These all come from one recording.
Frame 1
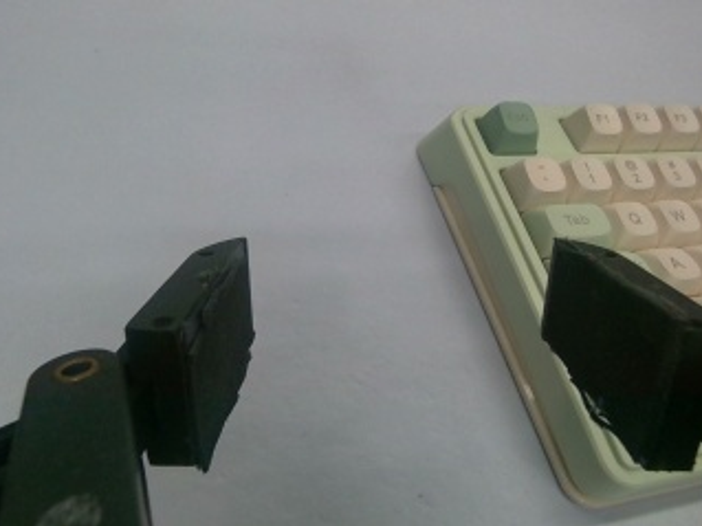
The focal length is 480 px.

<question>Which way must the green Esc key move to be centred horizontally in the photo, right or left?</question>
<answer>left</answer>
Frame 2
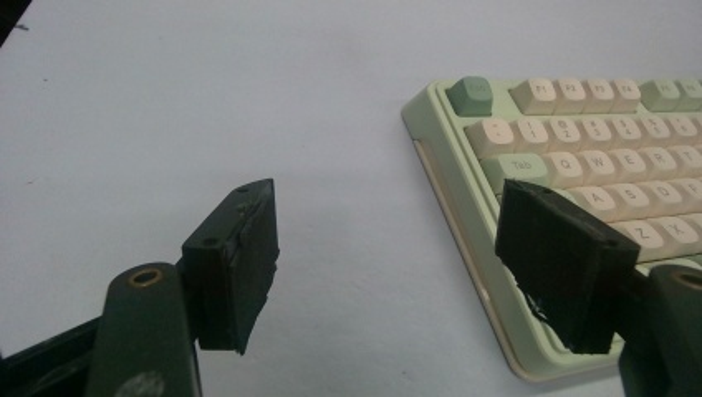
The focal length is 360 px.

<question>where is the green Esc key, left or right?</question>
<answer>right</answer>
